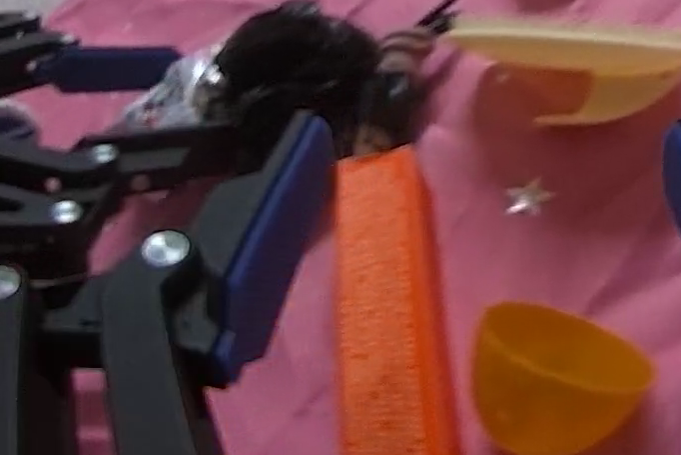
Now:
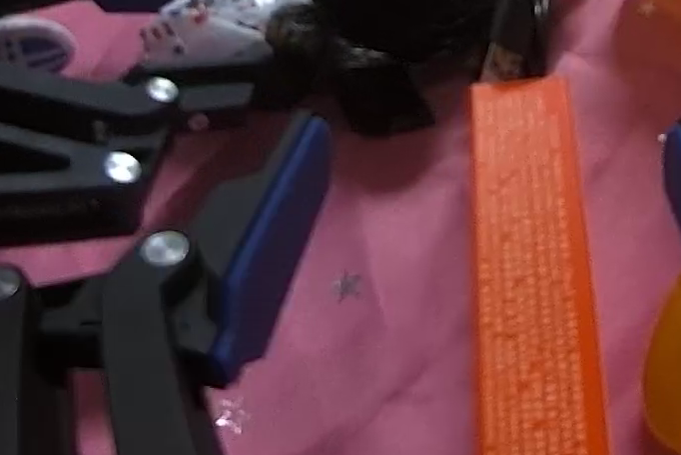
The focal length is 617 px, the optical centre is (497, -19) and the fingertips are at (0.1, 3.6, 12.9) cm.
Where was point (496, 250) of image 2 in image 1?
[353, 290]
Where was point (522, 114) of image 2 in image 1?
[375, 182]
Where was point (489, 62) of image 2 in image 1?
[362, 138]
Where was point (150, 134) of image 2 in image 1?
[95, 188]
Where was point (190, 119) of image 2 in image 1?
[132, 179]
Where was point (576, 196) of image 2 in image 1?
[423, 244]
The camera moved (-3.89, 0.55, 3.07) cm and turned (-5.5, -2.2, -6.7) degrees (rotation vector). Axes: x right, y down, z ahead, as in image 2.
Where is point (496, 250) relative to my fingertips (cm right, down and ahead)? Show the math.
In image 1: (353, 290)
Lens distortion: too large to triangulate
Depth ≈ 11.7 cm
Right of the camera ≈ 0.0 cm
Down from the camera ≈ 5.5 cm
From the fingertips = (right, down, depth) - fingertips = (0.0, 5.5, 11.7) - (0.1, 3.6, 12.9) = (-0.1, 1.9, -1.2) cm
Between the fingers? maybe
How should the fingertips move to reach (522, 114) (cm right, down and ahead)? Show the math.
In image 1: (375, 182)
Lens distortion: small
Without the rotation = (375, 182) rotated by (5.5, 2.2, 6.7) degrees = (384, 104)
Disparity in x = 384 - 522 = -138 px
Pixels from centre = 384 - 497 = -113 px
Depth = (focal length × move right - pixels from centre × move ahead) / disparity = (617 × (-3.89) - (-113) × 3.07) / (-138) = (-2400.13 - (-346.91)) / (-138) = -2053.22 / (-138) = 14.9 cm
Right of the camera = (x - centre x) × depth / focal length = (522 - 497) × 14.9 / 617 = 0.6 cm
Down from the camera = (y - centre y) × depth / focal length = (114 - (-19)) × 14.9 / 617 = 3.2 cm
From the fingertips = (right, down, depth) - fingertips = (0.6, 3.2, 14.9) - (0.1, 3.6, 12.9) = (0.5, -0.4, 2.0) cm
Between the fingers? no
